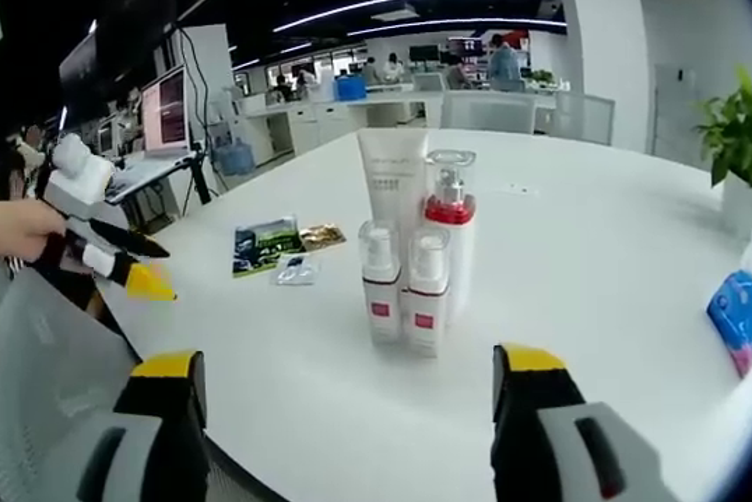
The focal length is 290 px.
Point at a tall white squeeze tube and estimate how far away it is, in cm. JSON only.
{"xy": [393, 153], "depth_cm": 22.9}
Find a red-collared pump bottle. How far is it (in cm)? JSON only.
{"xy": [452, 167], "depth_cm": 20.7}
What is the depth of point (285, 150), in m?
3.978
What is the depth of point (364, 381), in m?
0.229
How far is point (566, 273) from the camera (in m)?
0.289
